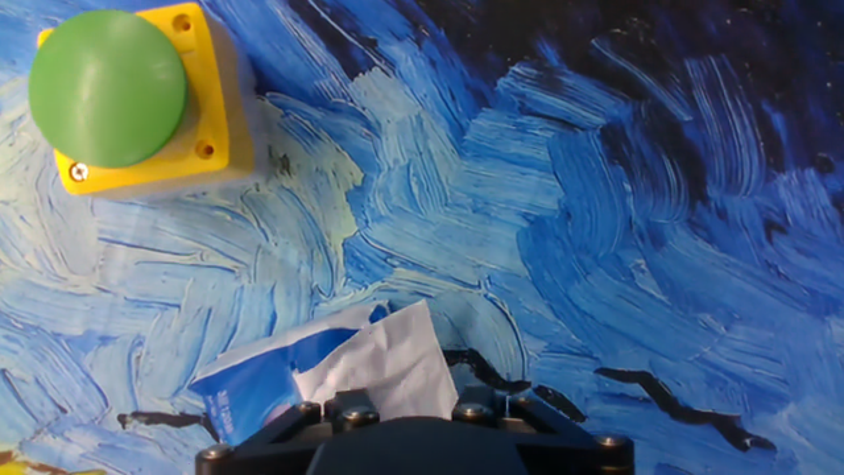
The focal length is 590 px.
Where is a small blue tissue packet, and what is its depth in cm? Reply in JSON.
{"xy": [244, 384], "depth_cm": 25.6}
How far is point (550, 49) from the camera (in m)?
0.30
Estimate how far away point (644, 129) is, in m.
0.30
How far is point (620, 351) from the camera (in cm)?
30.1
